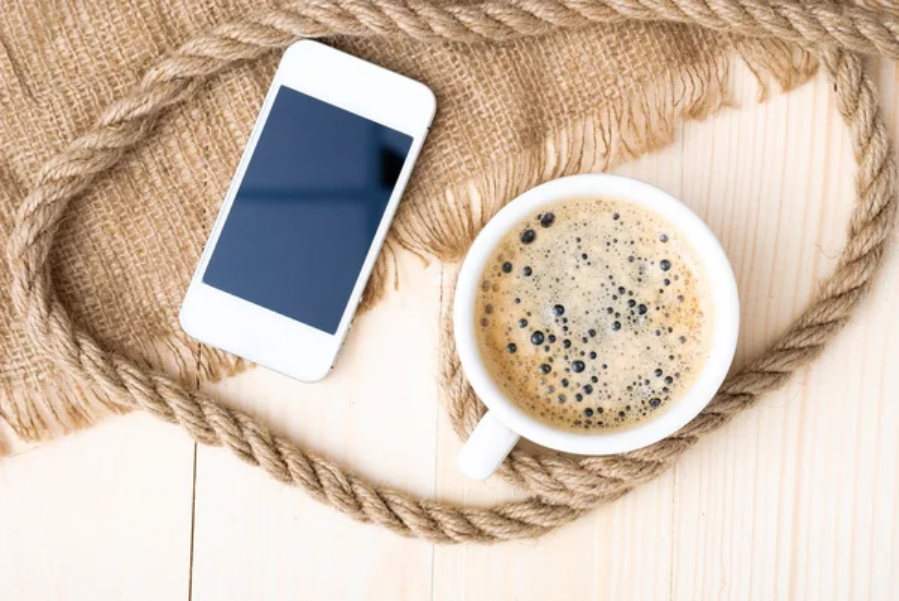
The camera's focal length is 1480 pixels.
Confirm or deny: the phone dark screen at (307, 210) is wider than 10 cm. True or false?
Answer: False
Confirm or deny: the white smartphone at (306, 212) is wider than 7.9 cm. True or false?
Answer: False
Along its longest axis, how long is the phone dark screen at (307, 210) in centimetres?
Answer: 7.5
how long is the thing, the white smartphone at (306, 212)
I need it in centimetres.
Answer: 11.4
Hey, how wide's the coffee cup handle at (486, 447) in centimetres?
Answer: 1.3
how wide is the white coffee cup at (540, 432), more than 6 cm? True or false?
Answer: True
